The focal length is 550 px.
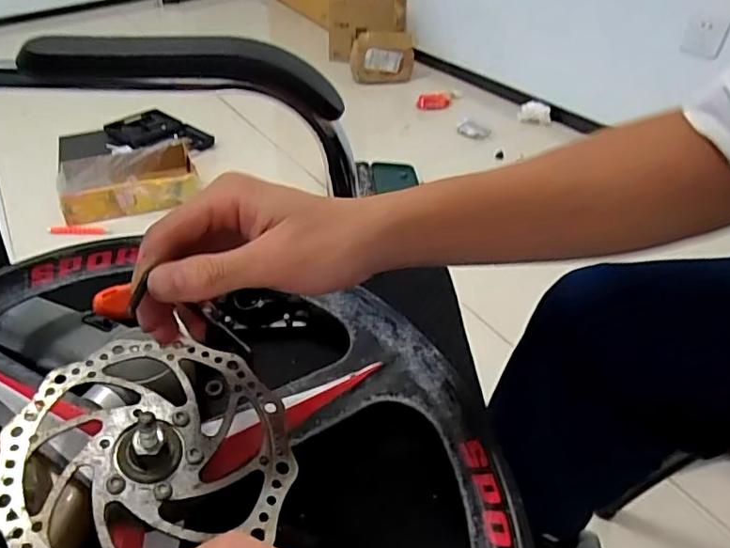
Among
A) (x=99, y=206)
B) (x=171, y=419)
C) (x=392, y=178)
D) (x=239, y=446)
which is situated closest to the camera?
(x=171, y=419)

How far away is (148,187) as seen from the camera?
1.330 metres

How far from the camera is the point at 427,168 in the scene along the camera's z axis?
1.633 m

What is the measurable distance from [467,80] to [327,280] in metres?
1.903

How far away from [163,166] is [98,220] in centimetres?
26.9

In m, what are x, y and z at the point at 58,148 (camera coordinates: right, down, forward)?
(-1.003, -0.410, 1.658)

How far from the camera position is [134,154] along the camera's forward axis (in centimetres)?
142.8

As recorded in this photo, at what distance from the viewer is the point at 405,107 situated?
188.1cm

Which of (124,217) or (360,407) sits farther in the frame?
(124,217)

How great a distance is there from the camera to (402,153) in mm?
1663

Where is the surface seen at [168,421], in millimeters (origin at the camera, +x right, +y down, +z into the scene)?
(-111, 83, 302)

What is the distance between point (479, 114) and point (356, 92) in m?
0.446

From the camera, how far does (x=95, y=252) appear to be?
1.370 ft

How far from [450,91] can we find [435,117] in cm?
18.7

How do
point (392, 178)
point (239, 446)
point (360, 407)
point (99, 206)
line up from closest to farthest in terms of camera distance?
point (239, 446)
point (360, 407)
point (99, 206)
point (392, 178)

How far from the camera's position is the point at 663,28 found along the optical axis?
1.451 metres

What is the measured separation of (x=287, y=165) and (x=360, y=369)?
150.0cm

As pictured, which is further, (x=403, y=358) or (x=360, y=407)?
(x=403, y=358)

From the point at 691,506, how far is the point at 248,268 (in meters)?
0.879

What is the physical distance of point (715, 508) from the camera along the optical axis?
88.8 centimetres

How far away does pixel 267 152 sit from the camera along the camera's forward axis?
5.781 feet

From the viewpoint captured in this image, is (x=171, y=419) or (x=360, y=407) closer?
(x=171, y=419)

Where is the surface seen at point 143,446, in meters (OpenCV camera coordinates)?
(-0.115, 0.089, 0.275)
